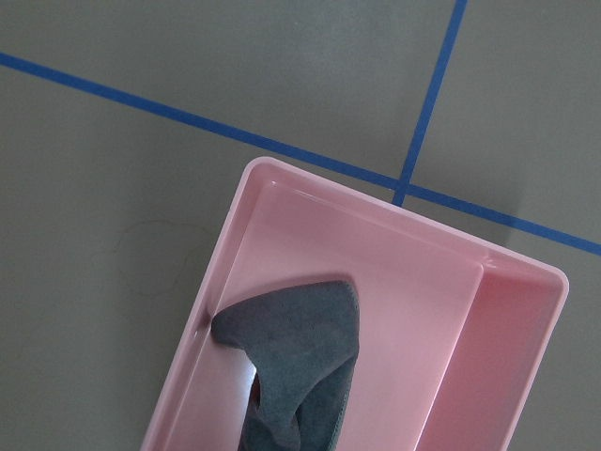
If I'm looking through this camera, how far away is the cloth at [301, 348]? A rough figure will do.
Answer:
approx. 14 in
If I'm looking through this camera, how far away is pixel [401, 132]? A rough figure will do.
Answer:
approx. 16 in
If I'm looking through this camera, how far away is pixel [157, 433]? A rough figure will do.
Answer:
approx. 13 in
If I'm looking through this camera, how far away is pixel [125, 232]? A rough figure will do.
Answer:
approx. 15 in
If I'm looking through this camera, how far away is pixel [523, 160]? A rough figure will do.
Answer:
approx. 16 in
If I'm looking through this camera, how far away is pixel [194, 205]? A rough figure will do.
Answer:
approx. 15 in
